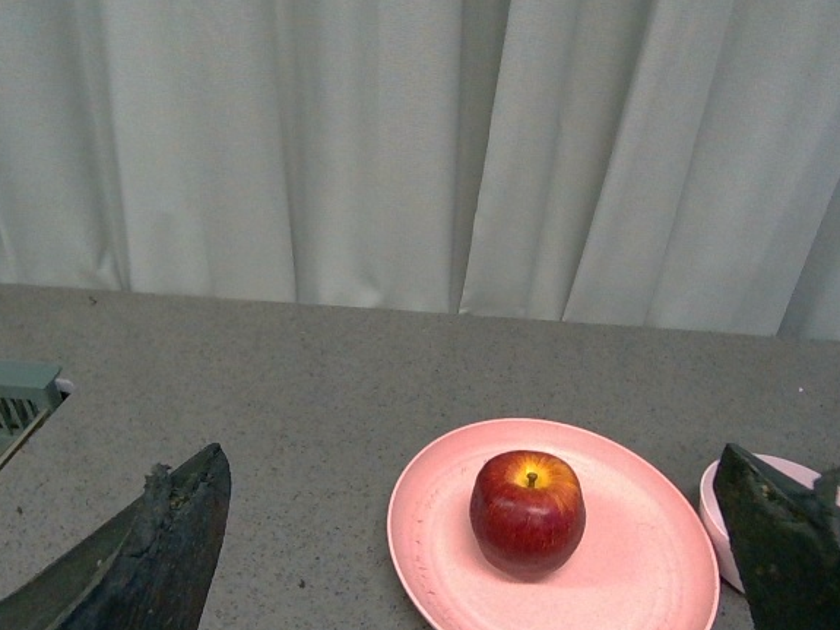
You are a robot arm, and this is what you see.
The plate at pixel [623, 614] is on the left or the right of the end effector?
right
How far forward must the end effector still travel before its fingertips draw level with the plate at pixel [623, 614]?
165 millimeters
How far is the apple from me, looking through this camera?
362 millimeters
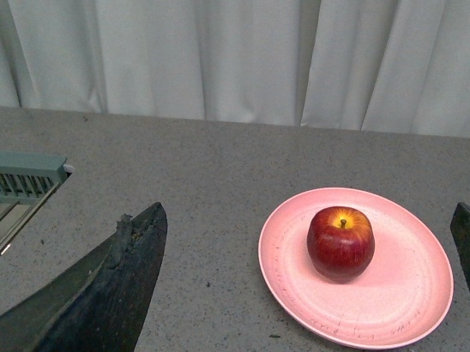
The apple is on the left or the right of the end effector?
right
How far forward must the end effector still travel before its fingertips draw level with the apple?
191 millimeters
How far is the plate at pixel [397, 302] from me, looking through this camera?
377 millimeters
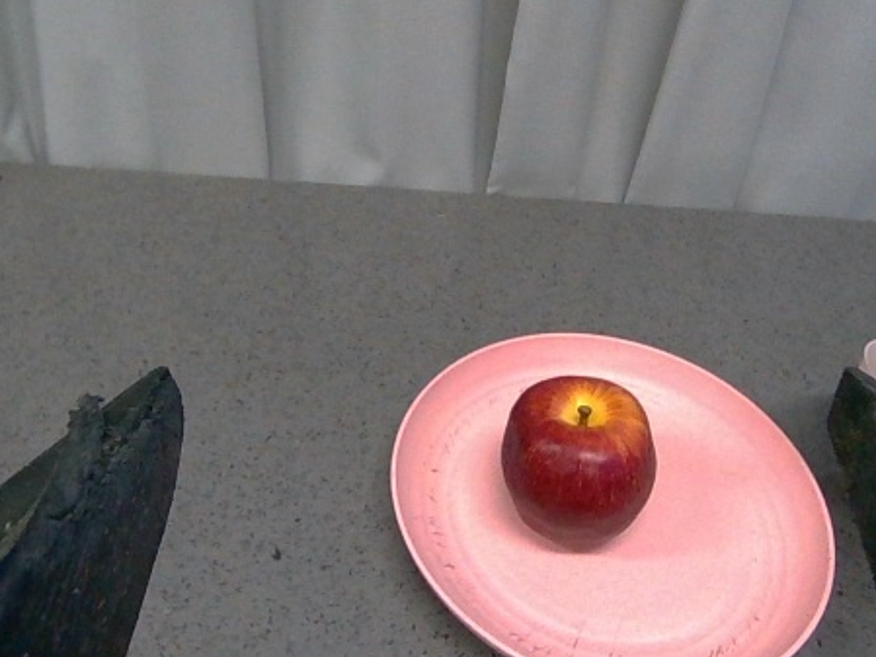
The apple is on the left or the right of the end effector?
right
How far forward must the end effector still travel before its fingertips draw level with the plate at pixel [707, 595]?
164 millimeters
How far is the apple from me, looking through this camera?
362 millimeters
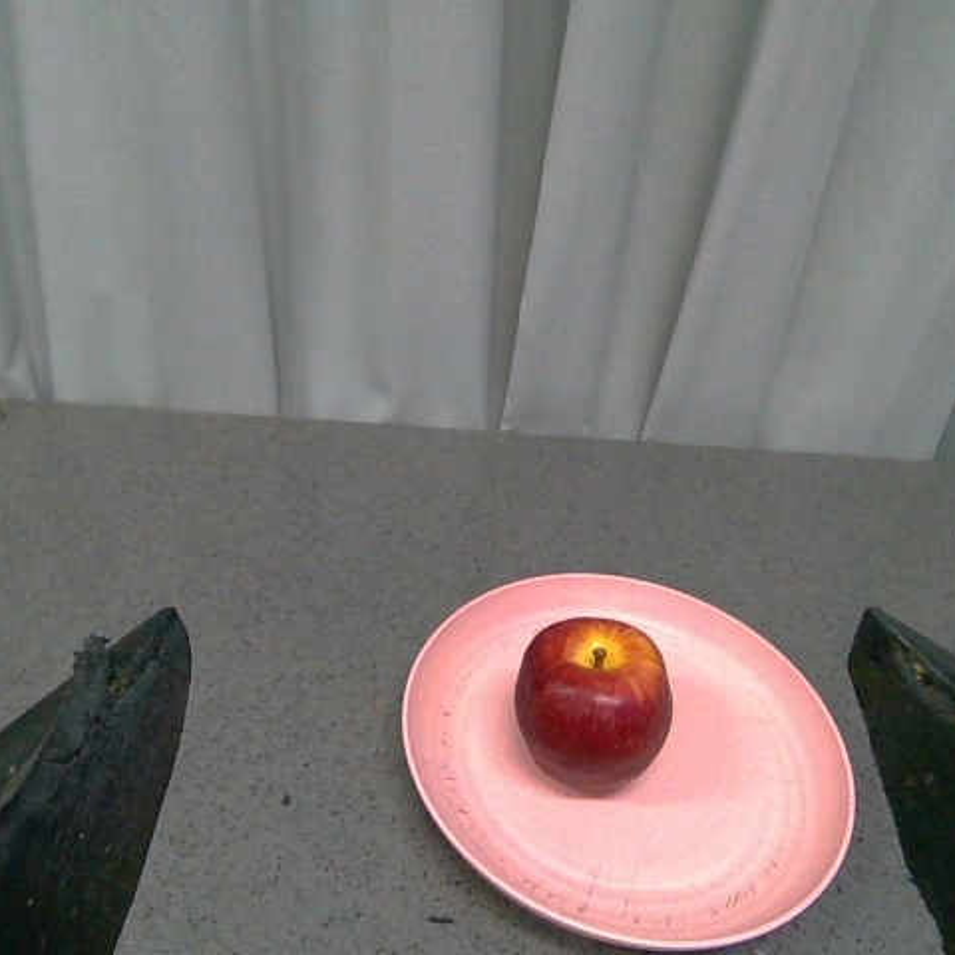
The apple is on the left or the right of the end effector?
right
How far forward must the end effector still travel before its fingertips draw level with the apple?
190 millimeters
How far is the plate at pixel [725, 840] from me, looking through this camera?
377 millimeters
